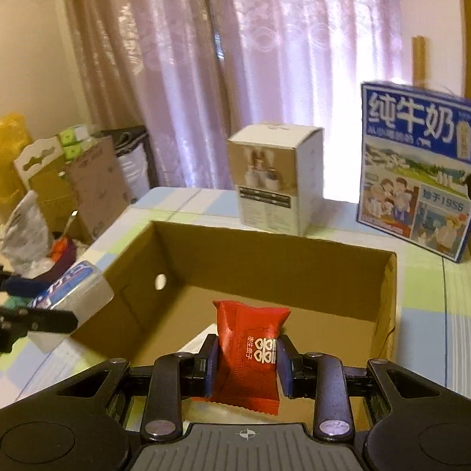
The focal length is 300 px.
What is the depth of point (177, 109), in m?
1.38
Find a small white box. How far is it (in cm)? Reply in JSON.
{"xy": [275, 161], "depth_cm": 46.4}
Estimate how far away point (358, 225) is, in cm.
55.5
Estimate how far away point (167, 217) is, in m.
0.67
